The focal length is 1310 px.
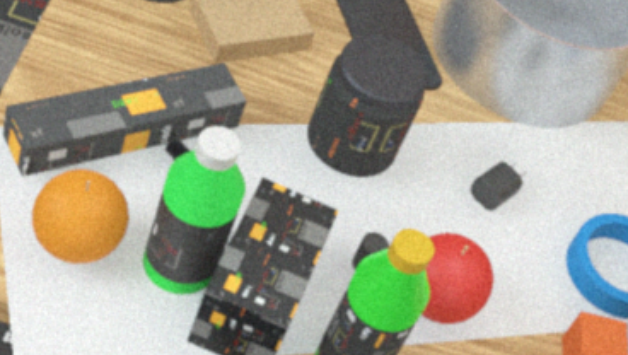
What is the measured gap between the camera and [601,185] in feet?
4.051

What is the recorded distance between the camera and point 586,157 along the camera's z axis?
1.252 meters

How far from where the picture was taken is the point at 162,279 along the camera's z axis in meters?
1.029

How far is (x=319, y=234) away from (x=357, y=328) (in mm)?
94

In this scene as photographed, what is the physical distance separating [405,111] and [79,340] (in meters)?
0.323

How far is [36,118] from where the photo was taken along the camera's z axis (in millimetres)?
1062

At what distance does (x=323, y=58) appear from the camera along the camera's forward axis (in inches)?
48.91

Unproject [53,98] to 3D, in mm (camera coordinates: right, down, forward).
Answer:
(-210, -65, 1080)

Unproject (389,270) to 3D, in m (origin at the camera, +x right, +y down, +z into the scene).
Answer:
(0.053, 0.065, 0.922)

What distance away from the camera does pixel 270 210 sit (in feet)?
3.350

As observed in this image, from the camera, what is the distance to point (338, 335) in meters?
0.979

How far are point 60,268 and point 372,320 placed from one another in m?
0.252

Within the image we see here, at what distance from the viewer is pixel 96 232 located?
3.250ft
